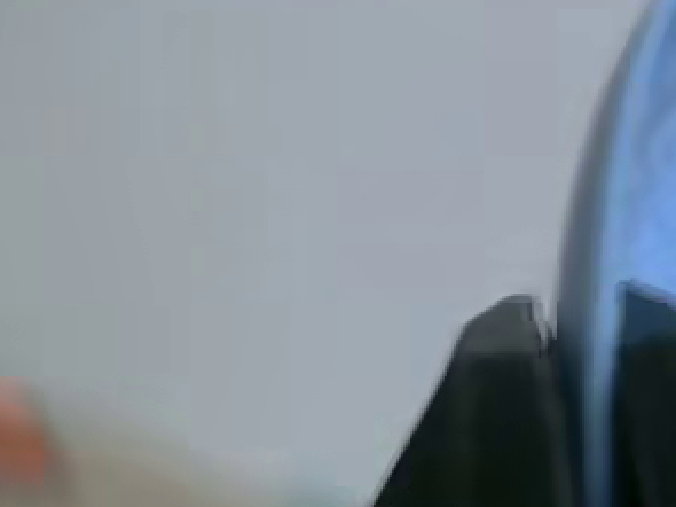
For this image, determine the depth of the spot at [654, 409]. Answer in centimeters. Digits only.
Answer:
6.8
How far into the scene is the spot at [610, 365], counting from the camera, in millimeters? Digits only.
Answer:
74
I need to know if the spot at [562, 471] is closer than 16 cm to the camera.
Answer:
Yes
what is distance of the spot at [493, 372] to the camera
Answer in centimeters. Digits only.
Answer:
7.3
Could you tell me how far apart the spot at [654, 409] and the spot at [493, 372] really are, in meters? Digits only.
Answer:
0.013
